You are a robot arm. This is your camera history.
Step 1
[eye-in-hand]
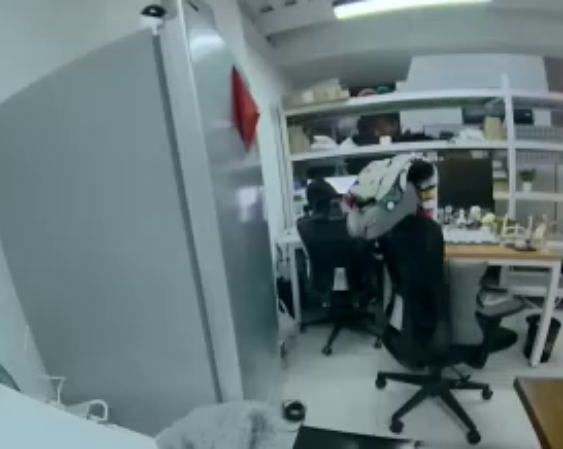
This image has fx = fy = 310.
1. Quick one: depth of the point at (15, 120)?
0.50 m from the camera.
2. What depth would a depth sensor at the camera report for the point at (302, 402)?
The depth is 1.64 m.
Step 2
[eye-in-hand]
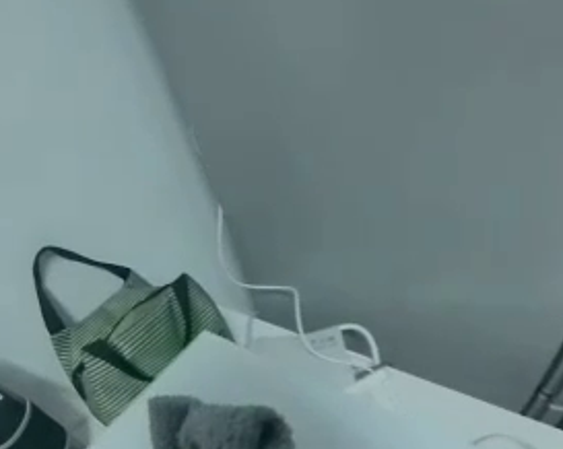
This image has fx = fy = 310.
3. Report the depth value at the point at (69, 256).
0.36 m or so.
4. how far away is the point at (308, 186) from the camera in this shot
Somewhere near 0.39 m.
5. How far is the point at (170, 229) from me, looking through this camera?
I'd say 0.49 m.
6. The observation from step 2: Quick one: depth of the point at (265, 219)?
That's 0.45 m.
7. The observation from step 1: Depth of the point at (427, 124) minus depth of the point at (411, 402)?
1.70 m behind.
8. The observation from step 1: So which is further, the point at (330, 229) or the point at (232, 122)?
Probably the point at (330, 229).
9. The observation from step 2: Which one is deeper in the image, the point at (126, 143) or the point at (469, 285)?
The point at (126, 143), I'd say.
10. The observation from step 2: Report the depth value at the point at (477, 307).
That's 0.36 m.
